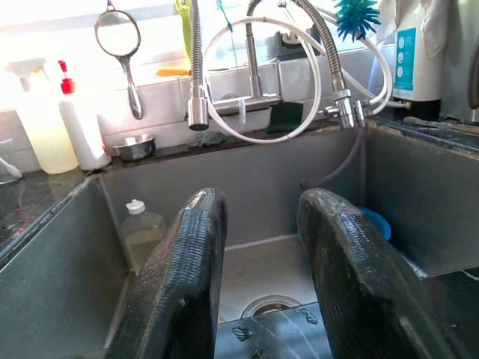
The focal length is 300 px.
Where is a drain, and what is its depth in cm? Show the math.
Pixel: (270, 303)
Edge pixels: (245, 309), (293, 299)
Apparent size = sqrt((293 - 245)^2 + (309 - 299)^2) = 49 px
Physical size ≈ 8.3 cm
Depth = focal length * physical size / apparent size = 300 * 8.3 / 49 = 50.8 cm
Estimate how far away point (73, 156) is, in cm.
55.1
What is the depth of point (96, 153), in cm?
53.3
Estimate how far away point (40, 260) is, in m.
0.338
